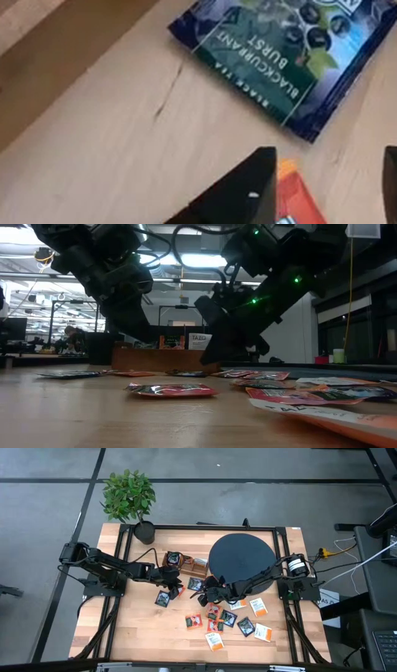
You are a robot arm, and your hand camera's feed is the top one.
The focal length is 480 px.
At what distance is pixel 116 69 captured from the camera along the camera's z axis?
0.17 meters

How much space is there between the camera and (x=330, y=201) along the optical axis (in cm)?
16.5

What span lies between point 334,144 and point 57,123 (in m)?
0.10

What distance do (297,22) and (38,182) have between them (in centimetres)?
10.4

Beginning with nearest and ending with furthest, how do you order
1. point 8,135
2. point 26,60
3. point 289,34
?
point 26,60
point 8,135
point 289,34

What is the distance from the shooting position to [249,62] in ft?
0.57

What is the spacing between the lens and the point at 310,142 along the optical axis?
169 mm

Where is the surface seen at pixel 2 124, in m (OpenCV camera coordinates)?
(-0.054, 0.003, 0.146)

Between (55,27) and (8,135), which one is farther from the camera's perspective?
(8,135)

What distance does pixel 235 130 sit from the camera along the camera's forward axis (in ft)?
0.56

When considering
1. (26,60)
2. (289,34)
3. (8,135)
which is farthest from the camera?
(289,34)

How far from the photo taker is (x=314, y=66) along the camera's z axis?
6.90 inches

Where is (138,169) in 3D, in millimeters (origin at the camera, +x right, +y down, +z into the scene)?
(-19, 18, 162)

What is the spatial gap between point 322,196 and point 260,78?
4.7 centimetres

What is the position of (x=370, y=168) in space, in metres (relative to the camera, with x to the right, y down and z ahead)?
(0.063, 0.021, 0.170)

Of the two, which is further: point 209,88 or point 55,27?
point 209,88

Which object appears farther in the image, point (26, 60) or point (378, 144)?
point (378, 144)

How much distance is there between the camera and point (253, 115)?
0.17 meters

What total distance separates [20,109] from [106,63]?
0.03 m

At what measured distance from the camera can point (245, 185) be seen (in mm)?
86

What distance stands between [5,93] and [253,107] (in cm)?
7.9

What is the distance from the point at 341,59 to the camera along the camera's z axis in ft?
0.58

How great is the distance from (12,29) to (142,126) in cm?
5.7
